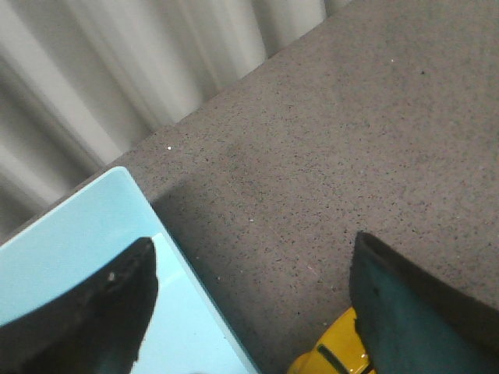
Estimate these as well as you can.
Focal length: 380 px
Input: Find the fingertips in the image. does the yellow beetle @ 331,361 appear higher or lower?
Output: lower
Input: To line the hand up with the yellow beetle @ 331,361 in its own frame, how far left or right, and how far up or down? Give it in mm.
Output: right 57mm; down 141mm
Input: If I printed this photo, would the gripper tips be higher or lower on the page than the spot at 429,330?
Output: higher
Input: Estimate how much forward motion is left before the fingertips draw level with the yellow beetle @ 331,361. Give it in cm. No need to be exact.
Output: about 10cm
